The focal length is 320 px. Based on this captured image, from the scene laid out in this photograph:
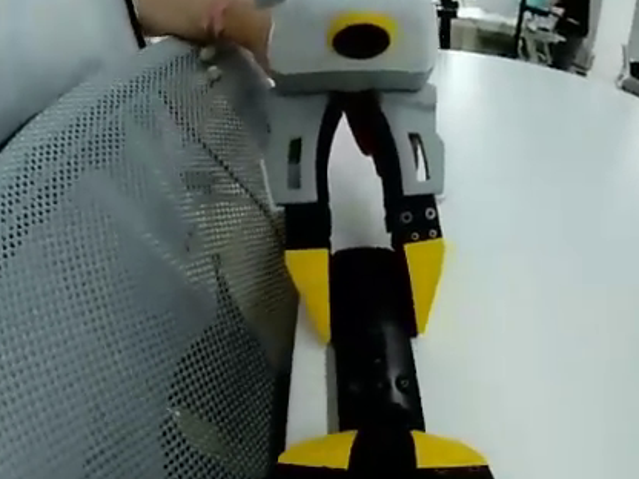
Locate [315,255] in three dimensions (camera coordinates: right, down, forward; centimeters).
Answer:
(-0.2, 0.7, 14.8)

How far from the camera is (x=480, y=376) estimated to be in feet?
0.44

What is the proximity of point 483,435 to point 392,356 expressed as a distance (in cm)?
5.8

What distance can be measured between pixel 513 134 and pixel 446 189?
155 millimetres

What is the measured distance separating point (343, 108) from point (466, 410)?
16.5 centimetres

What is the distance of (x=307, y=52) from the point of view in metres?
0.12

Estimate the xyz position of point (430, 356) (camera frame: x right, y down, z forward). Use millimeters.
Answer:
(55, 59, 148)

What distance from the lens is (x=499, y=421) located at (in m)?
0.12

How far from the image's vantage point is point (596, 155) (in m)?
0.27

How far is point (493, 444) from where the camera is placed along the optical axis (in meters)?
0.11

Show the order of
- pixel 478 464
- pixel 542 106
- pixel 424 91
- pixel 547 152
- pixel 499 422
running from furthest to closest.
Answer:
1. pixel 542 106
2. pixel 547 152
3. pixel 424 91
4. pixel 499 422
5. pixel 478 464

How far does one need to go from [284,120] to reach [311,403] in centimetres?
13.6

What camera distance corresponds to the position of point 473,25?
154.7 cm

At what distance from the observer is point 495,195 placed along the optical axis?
0.23m

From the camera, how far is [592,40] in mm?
2045

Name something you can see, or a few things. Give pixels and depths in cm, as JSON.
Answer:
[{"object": "remote control", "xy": [375, 358], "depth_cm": 13.6}]

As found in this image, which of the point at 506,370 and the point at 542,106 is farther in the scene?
the point at 542,106

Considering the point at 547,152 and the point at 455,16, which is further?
the point at 455,16
